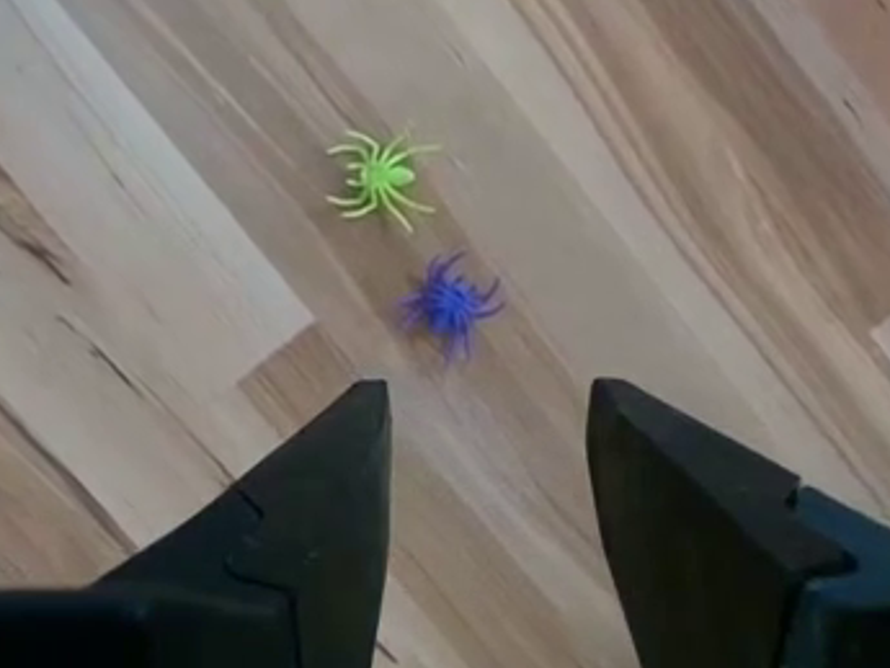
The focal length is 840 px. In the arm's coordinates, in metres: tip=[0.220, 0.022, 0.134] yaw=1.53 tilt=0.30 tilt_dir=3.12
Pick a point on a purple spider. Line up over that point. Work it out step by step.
Purple spider: pixel (450, 305)
Spot straight below the gripper: (459, 304)
Gap right in the image: about -0.003 m
Gap up in the image: about 0.000 m
Image right, in the arm's axes = (cos(yaw), sin(yaw)) = (cos(1.53), sin(1.53)) = (0.041, 0.999)
Image up, in the arm's axes = (-sin(yaw), cos(yaw)) = (-0.999, 0.041)
Move = gap right * image right + gap up * image up = -0.003 * (0.041, 0.999) + 0.000 * (-0.999, 0.041) = (0.000, -0.003) m
New position = tip + move = (0.220, 0.022) + (0.000, -0.003) = (0.220, 0.019) m
Distance to move = sqrt(0.000^2 + (-0.003)^2) = 0.003 m
Lined up to begin with (within 0.02 m)? 0.003 < 0.02, so yes
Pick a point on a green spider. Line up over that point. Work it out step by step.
Green spider: pixel (383, 176)
Spot straight below the gripper: (459, 304)
Gap right in the image: about -0.024 m
Gap up in the image: about 0.038 m
Image right, in the arm's axes = (cos(yaw), sin(yaw)) = (cos(1.53), sin(1.53)) = (0.041, 0.999)
Image up, in the arm's axes = (-sin(yaw), cos(yaw)) = (-0.999, 0.041)
Move = gap right * image right + gap up * image up = -0.024 * (0.041, 0.999) + 0.038 * (-0.999, 0.041) = (-0.039, -0.022) m
New position = tip + move = (0.220, 0.022) + (-0.039, -0.022) = (0.181, 0.000) m
Distance to move = sqrt((-0.039)^2 + (-0.022)^2) = 0.045 m
Lined up to begin with (within 0.02 m)? 0.045 >= 0.02, so no
